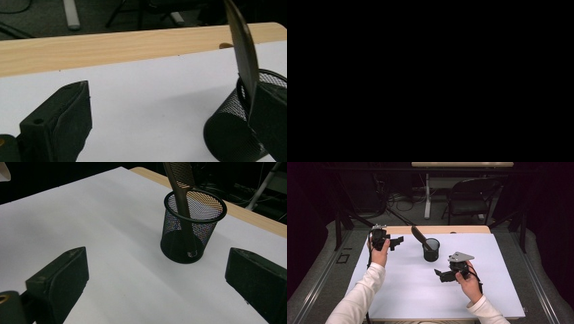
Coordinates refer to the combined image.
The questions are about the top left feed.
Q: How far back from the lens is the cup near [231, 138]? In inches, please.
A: 9.2in
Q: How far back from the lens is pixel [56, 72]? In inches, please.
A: 12.4in
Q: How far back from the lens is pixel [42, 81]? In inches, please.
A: 11.8in
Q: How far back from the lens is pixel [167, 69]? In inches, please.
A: 14.1in
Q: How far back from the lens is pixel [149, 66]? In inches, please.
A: 14.0in
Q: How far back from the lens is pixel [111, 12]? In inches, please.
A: 61.7in
